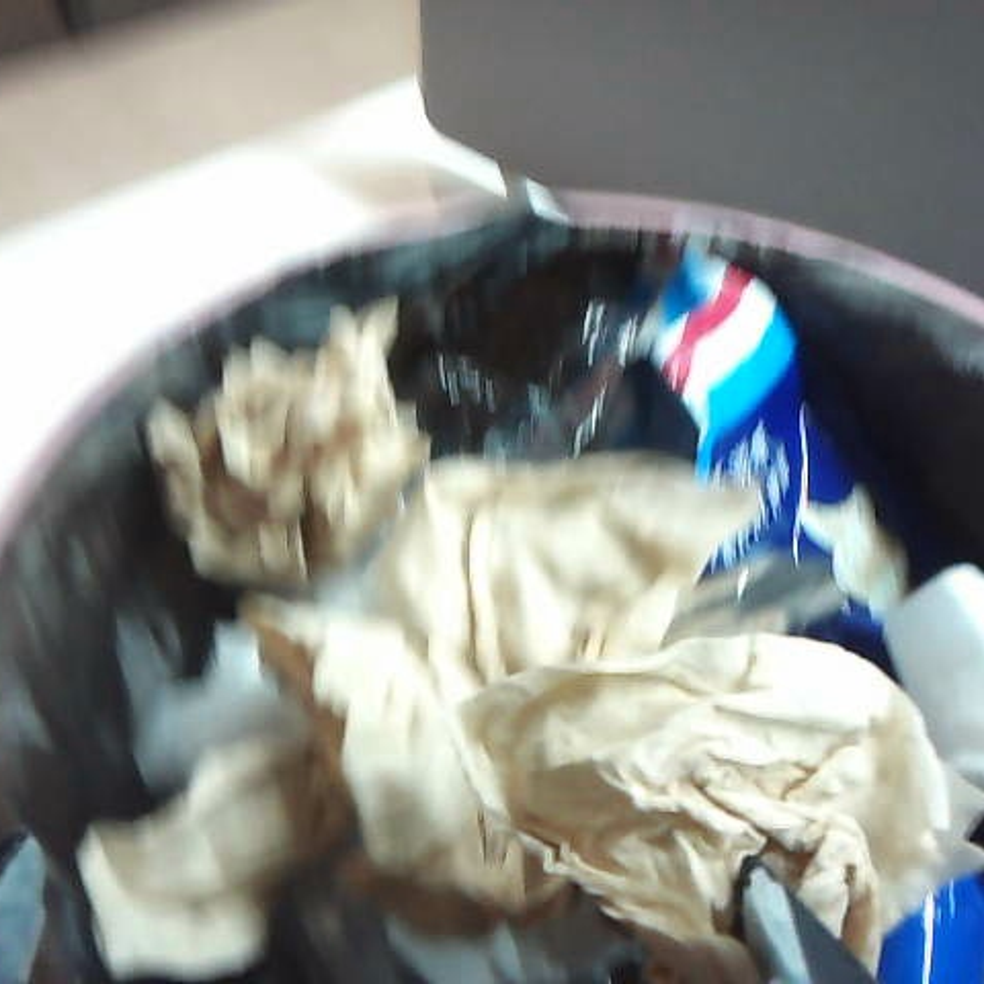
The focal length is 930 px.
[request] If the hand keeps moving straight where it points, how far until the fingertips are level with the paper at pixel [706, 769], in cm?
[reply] Around 3 cm forward.
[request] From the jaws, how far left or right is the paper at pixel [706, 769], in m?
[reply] Approximately 0.04 m to the right.
